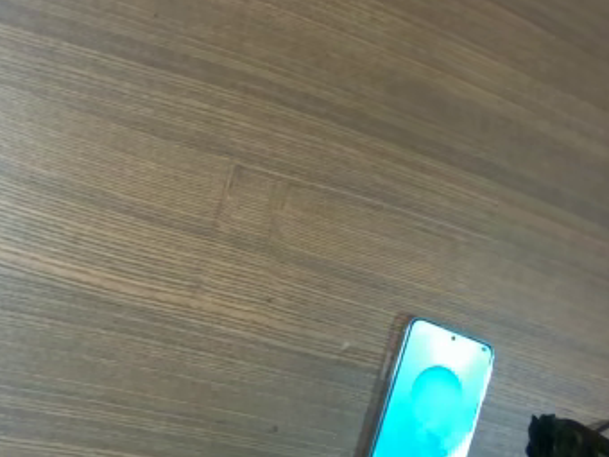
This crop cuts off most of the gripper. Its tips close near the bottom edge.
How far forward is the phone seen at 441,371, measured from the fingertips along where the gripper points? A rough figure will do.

24 cm along the approach axis.

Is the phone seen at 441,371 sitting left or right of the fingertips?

That's right.

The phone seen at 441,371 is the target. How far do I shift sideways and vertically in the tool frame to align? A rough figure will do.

Move the gripper 12 cm to the right and 18 cm down.

